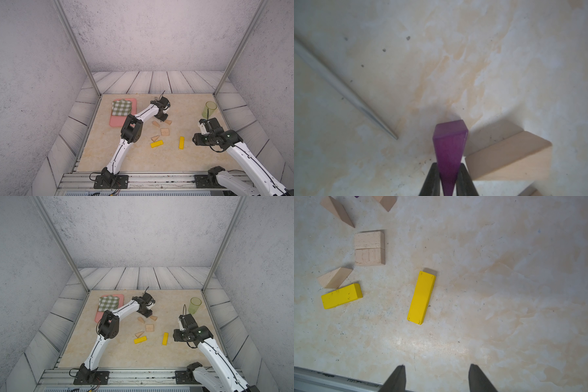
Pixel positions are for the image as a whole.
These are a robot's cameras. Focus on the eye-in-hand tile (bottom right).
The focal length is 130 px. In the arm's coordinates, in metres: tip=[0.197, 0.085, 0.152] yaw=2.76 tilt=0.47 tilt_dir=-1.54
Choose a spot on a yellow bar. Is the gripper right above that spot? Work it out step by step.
Yellow bar: at (341, 296)
Spot straight below the gripper: (454, 319)
Error right in the image ≈ -0.235 m
Error up in the image ≈ 0.037 m
Image right, in the arm's axes = (cos(yaw), sin(yaw)) = (cos(2.76), sin(2.76)) = (-0.928, 0.372)
Image up, in the arm's axes = (-sin(yaw), cos(yaw)) = (-0.372, -0.928)
Move = error right × image right + error up × image up = -0.235 × (-0.928, 0.372) + 0.037 × (-0.372, -0.928) = (0.204, -0.122) m
Goal = tip + move = (0.197, 0.085) + (0.204, -0.122) = (0.401, -0.037) m
Distance to move = √(0.204² + (-0.122)²) = 0.238 m
Lined up (within 0.02 m)? 0.238 ≥ 0.02, so no
